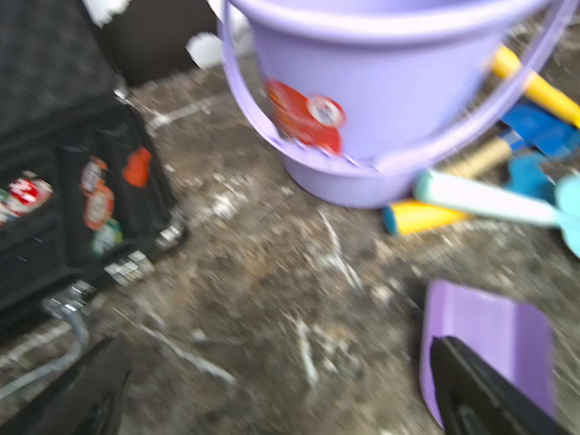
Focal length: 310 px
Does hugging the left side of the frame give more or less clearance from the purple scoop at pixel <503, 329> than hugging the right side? more
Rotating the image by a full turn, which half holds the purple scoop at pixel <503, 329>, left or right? right
